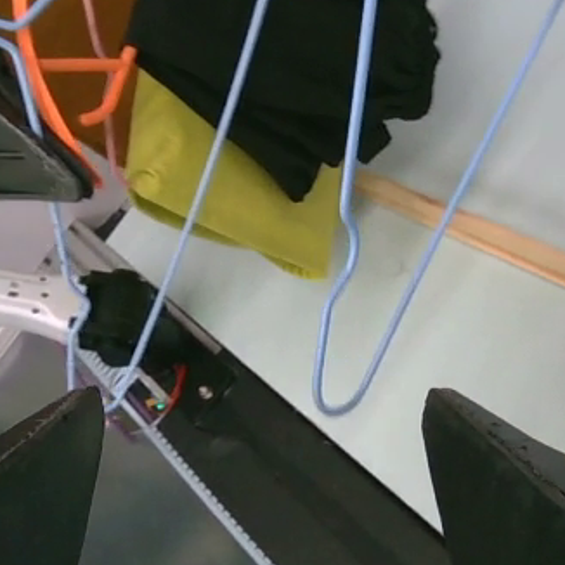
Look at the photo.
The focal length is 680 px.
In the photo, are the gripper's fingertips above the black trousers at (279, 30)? no
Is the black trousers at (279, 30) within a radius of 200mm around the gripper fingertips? no
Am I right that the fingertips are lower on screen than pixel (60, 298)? yes
